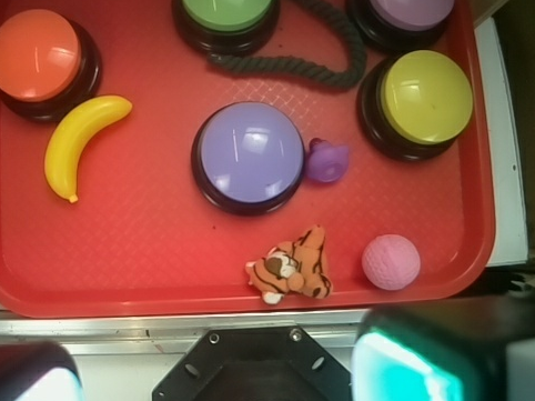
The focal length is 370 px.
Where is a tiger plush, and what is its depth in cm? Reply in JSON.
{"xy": [291, 267], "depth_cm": 28.8}
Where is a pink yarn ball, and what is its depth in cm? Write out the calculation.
Location: (391, 262)
Endpoints: (361, 262), (421, 262)
Apparent span = 421 - 361 = 60 px
Real span ~ 4.6 cm
Distance from the camera = focal length * real span / apparent span = 370 * 4.6 / 60 = 28.4 cm
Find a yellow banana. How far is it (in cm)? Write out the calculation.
Location: (82, 141)
Endpoints: (51, 189), (107, 96)
Apparent span = sqrt((107 - 51)**2 + (189 - 96)**2) = 109 px
Real span ~ 9.1 cm
Distance from the camera = focal length * real span / apparent span = 370 * 9.1 / 109 = 30.9 cm
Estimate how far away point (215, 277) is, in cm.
31.4
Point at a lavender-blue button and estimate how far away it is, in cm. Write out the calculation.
Location: (246, 154)
Endpoints: (248, 101), (248, 214)
Apparent span = 214 - 101 = 113 px
Real span ~ 8.9 cm
Distance from the camera = focal length * real span / apparent span = 370 * 8.9 / 113 = 29.1 cm
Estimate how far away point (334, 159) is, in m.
0.298
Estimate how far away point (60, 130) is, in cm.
29.9
